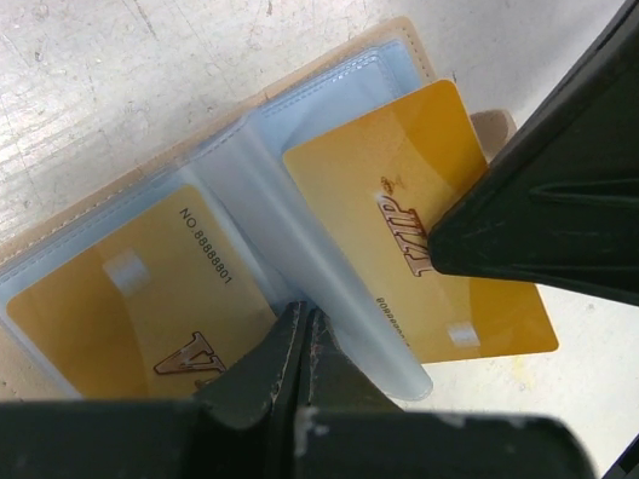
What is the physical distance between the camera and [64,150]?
0.120 m

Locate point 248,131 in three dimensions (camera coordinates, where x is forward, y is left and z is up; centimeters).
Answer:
(13.2, 1.9, 3.0)

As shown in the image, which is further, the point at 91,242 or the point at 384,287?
the point at 384,287

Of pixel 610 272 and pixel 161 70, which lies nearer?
pixel 610 272

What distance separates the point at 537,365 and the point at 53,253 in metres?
0.195

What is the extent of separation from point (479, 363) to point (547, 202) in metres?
0.107

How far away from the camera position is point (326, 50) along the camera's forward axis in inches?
5.93

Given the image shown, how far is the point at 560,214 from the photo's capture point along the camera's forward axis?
0.343 feet

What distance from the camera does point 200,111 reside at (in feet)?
0.442

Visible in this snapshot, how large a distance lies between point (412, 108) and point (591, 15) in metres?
0.147

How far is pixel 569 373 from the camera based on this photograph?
0.722 feet

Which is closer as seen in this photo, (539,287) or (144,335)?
(144,335)

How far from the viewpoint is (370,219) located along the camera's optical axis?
133mm

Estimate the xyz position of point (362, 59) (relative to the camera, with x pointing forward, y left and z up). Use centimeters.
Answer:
(14.5, -1.3, 5.4)

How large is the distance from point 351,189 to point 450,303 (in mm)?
44

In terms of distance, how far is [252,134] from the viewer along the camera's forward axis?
13.2cm

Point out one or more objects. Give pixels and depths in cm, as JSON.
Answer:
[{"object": "card holder", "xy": [1, 315], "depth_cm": 10.7}, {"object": "credit card", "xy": [404, 197], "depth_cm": 12.5}]

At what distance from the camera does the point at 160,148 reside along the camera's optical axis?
0.429ft
